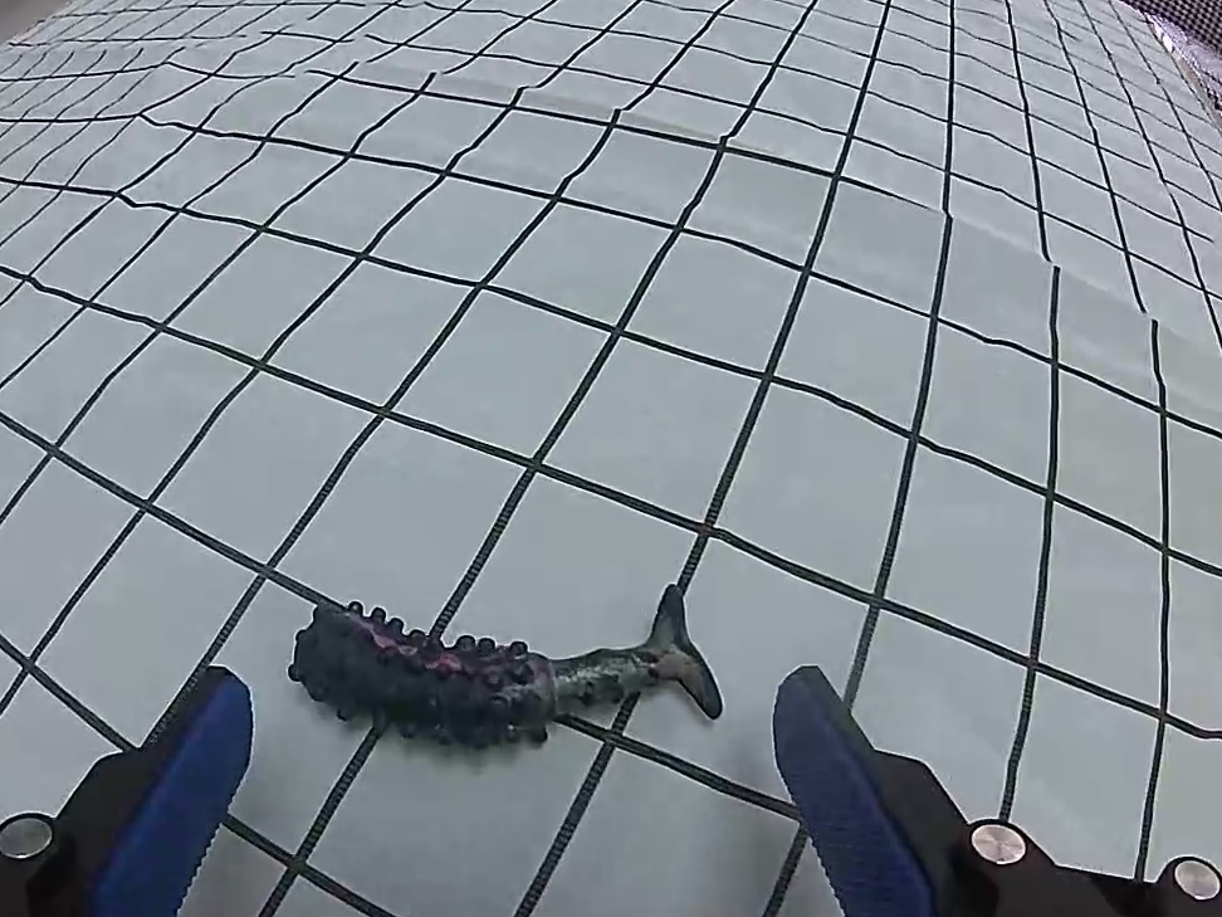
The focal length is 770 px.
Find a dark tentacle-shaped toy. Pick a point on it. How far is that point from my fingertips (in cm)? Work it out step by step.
Where the fingertips would meet: at (519, 705), depth ≈ 12.9 cm
Dark tentacle-shaped toy: at (485, 674), depth ≈ 12.8 cm
Ahead = object depth - fingertip depth = 12.8 - 12.9 = -0.1 cm
Right of the fingertips ≈ -0.6 cm
Down from the fingertips ≈ -0.6 cm
Distance = sqrt(ahead^2 + right^2 + down^2) = sqrt((-0.1)^2 + (-0.6)^2 + (-0.6)^2) = 0.9 cm
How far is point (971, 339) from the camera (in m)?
0.182
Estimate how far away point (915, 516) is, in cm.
15.3
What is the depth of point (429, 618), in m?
0.147
